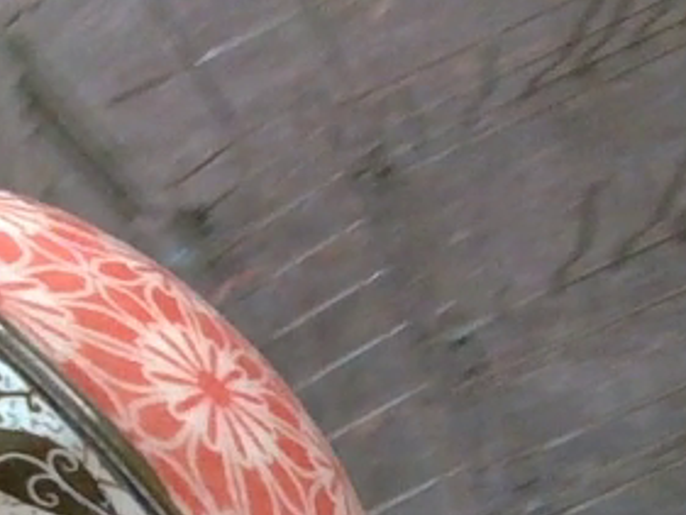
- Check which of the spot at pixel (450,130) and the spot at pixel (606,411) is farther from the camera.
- The spot at pixel (450,130).
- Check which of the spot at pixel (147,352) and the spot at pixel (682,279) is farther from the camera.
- The spot at pixel (682,279).
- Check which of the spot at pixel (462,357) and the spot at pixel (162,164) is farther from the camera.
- The spot at pixel (162,164).
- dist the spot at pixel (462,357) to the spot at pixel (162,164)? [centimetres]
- 22.4 cm.
